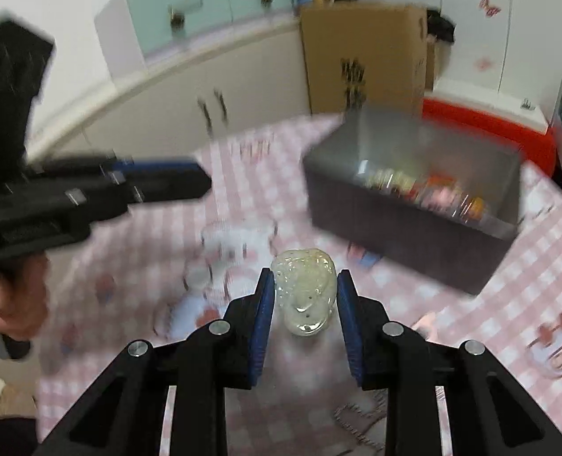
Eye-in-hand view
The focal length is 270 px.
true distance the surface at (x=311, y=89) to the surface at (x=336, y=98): 12.3 cm
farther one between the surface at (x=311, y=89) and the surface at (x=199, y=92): The surface at (x=311, y=89)
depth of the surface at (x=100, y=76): 82.1 cm
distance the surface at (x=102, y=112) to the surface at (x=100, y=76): 54.2 cm
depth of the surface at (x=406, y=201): 13.7 cm
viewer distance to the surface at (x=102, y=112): 52.8 cm
